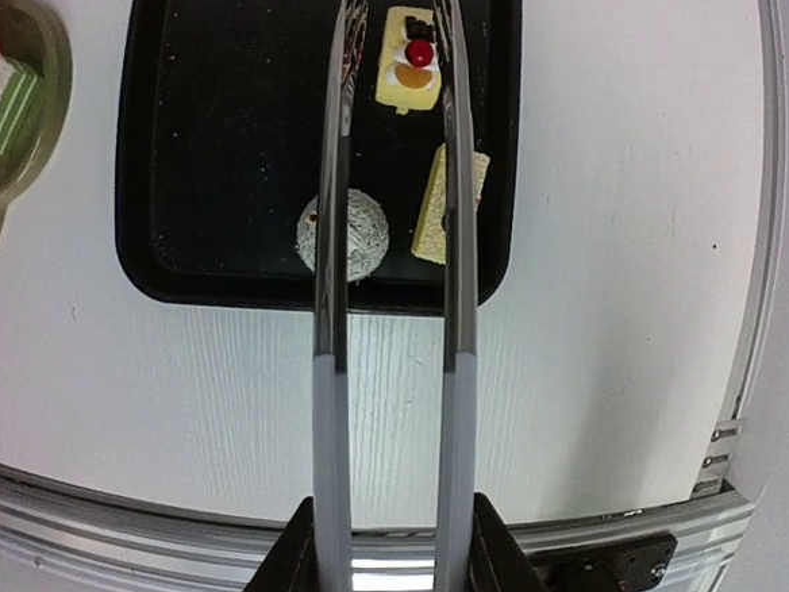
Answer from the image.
The separation between the fingertips and the black tray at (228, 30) measures 29 centimeters.
The separation between the fingertips and the white coconut ball measures 18 centimeters.
